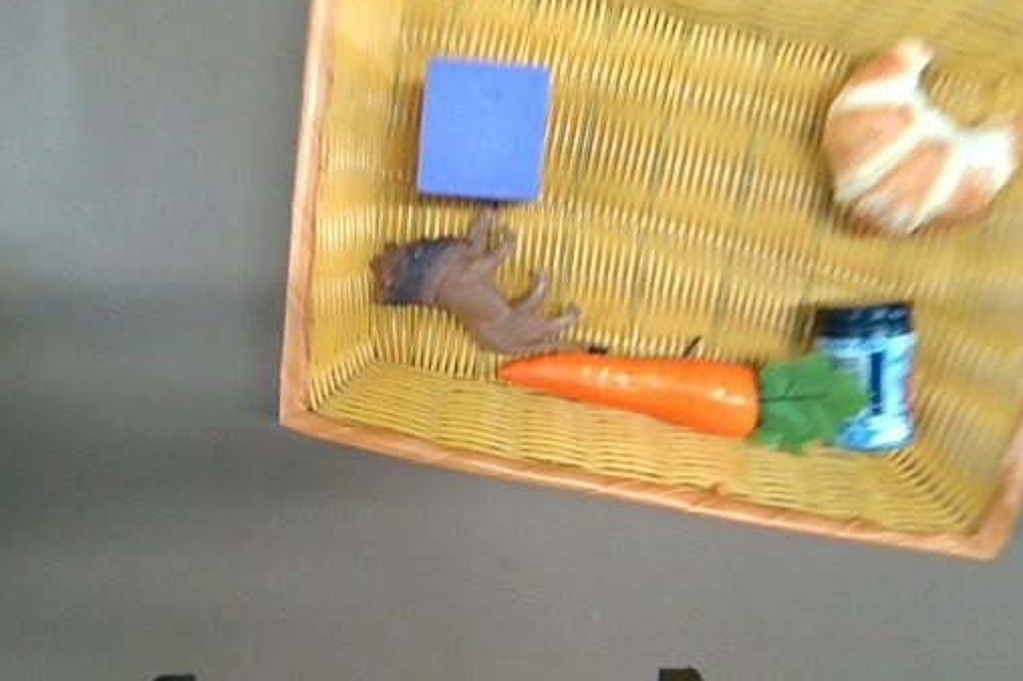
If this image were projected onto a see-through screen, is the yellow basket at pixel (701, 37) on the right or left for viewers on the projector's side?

right

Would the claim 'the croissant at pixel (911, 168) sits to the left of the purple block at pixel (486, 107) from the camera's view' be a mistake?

yes

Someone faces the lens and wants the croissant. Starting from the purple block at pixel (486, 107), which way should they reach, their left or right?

left

